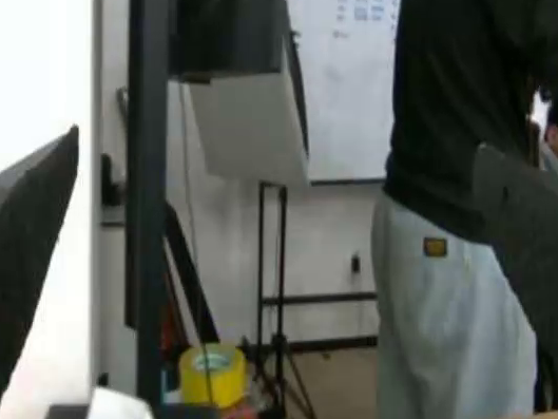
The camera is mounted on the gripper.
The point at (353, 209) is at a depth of 2.95 m.
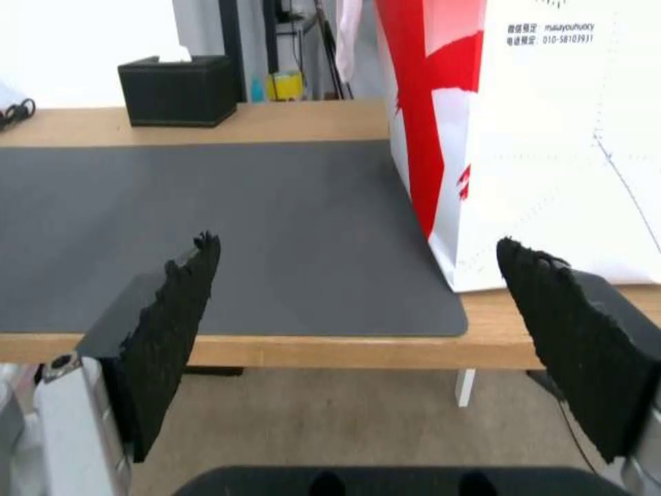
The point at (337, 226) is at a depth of 0.41 m.
